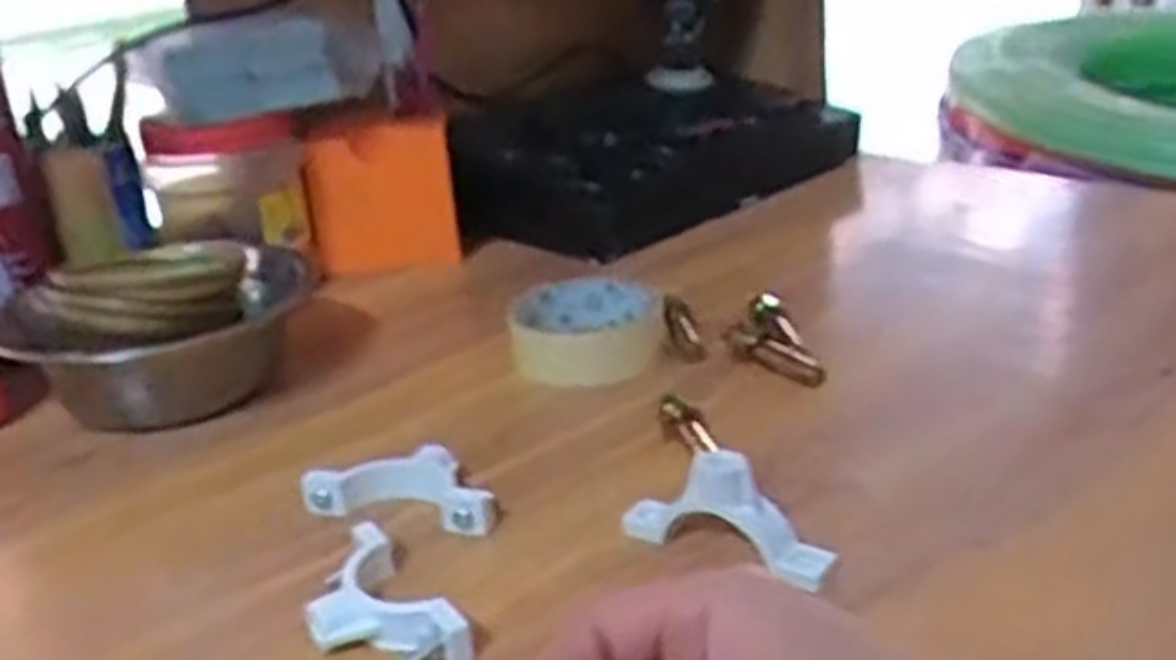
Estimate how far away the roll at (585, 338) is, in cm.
68.3
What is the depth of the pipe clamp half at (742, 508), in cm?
47.3
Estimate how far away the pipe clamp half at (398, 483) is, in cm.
53.6
